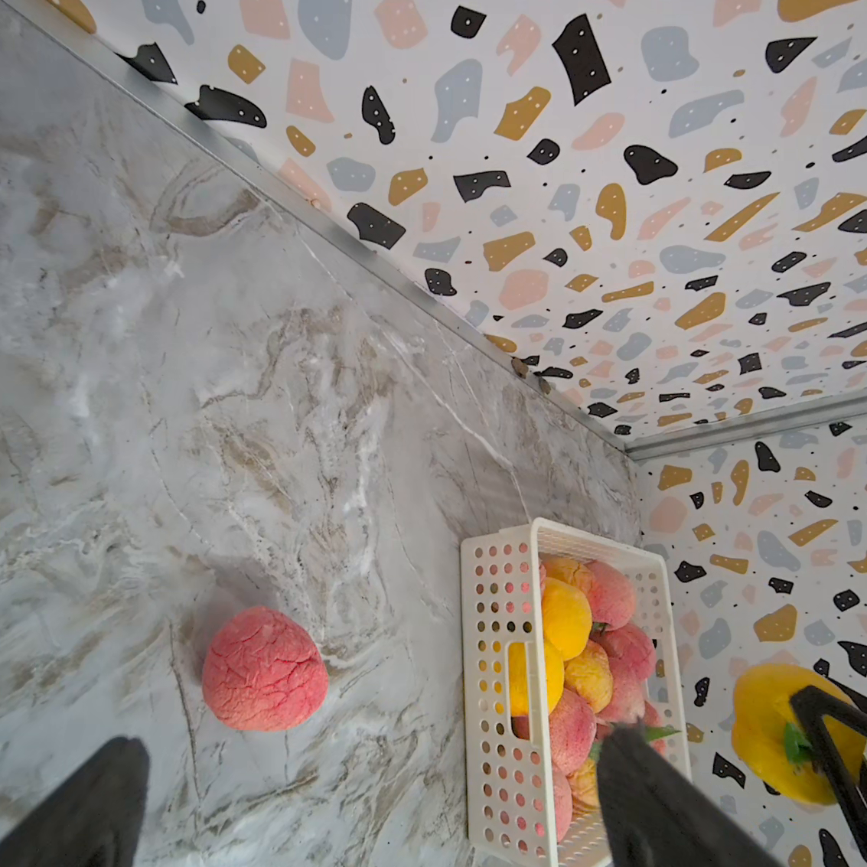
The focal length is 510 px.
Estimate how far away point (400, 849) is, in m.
0.367
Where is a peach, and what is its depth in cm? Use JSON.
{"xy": [267, 679], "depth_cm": 25.6}
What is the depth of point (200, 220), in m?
0.333
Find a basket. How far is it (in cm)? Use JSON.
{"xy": [512, 816], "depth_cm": 37.6}
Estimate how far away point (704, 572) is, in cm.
81.6
